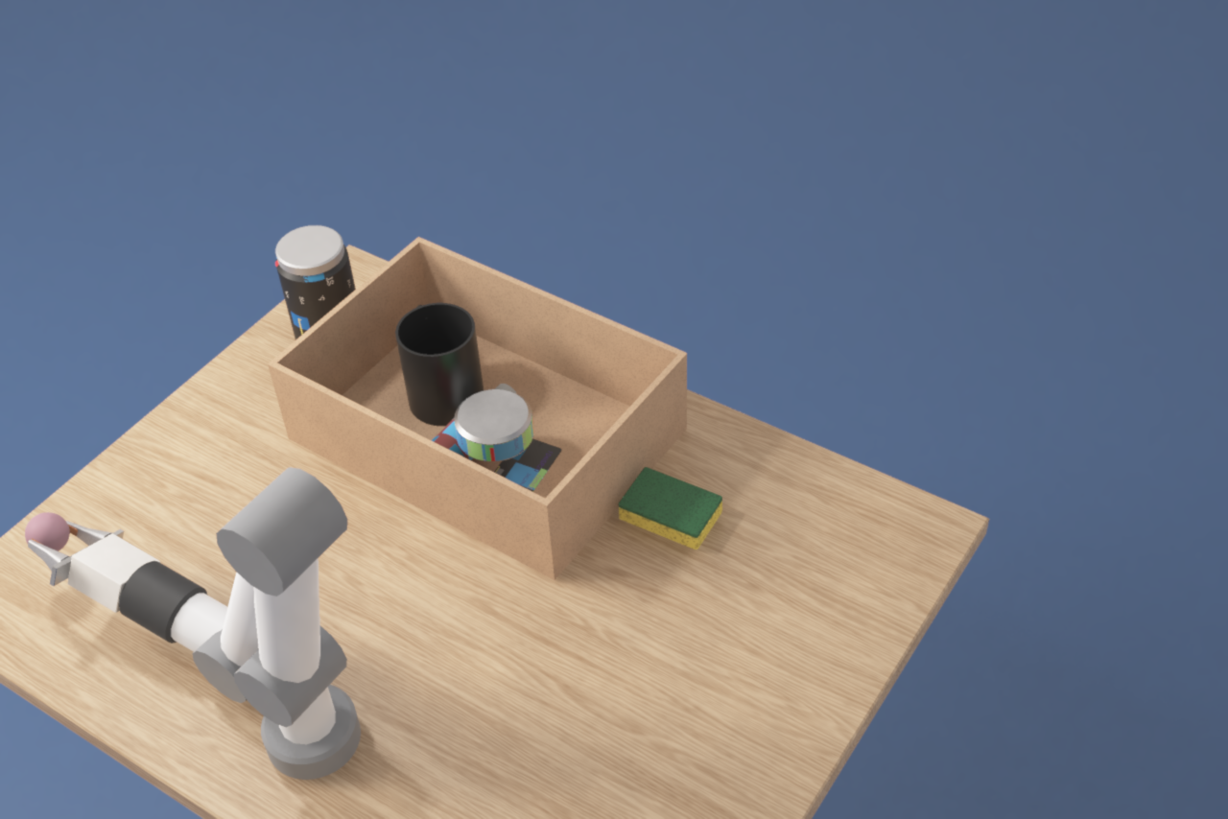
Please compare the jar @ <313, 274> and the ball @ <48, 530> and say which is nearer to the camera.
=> ball
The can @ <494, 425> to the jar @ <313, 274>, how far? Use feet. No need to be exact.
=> 1
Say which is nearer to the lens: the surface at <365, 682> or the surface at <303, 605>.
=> surface at <303, 605>
